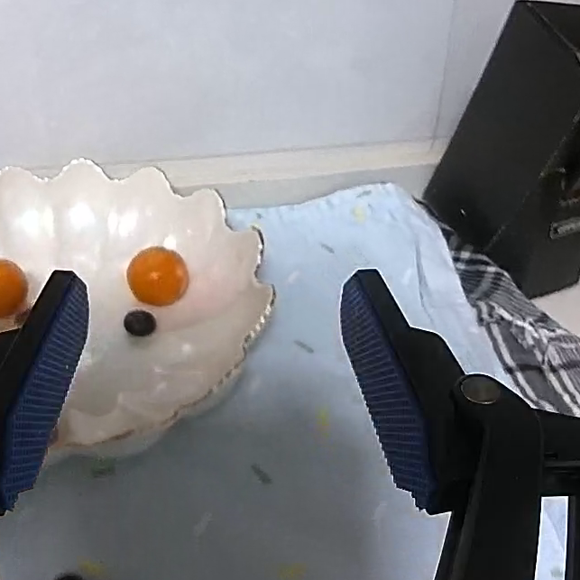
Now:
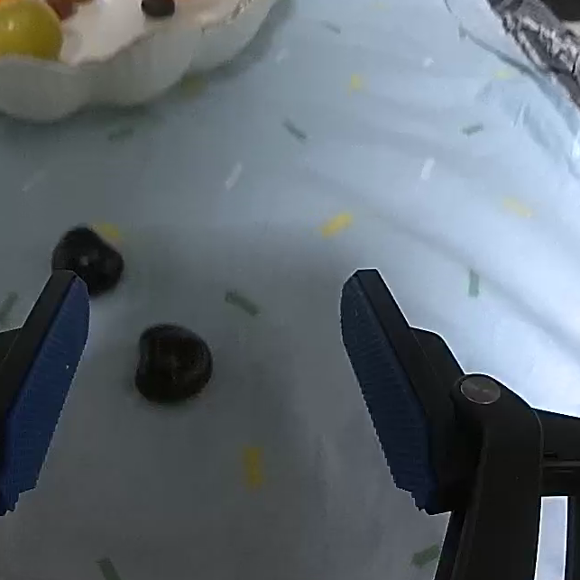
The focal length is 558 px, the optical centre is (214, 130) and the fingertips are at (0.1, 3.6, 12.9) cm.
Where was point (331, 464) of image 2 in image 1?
out of view
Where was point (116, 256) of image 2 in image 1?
out of view
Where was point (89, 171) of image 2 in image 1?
[74, 510]
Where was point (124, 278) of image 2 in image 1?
out of view
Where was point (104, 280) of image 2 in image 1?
out of view
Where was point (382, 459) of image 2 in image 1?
out of view
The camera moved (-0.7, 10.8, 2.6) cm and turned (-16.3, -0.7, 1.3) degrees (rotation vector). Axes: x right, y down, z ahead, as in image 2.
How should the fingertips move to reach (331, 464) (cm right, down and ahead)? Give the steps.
Same point in image 1: out of view, so can't triangulate
Estimated depth ≈ 15.7 cm
Right of the camera ≈ 3.9 cm
Down from the camera ≈ 11.0 cm
Offset = (right, down, depth) - fingertips = (3.9, 11.0, 15.7) - (0.1, 3.6, 12.9) = (3.8, 7.4, 2.8) cm
Between the fingers? no
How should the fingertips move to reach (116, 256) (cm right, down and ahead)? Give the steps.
Same point in image 1: out of view, so can't triangulate
Estimated depth ≈ 21.0 cm
Right of the camera ≈ -3.8 cm
Down from the camera ≈ 4.9 cm
Offset = (right, down, depth) - fingertips = (-3.8, 4.9, 21.0) - (0.1, 3.6, 12.9) = (-3.9, 1.3, 8.1) cm
Between the fingers? no
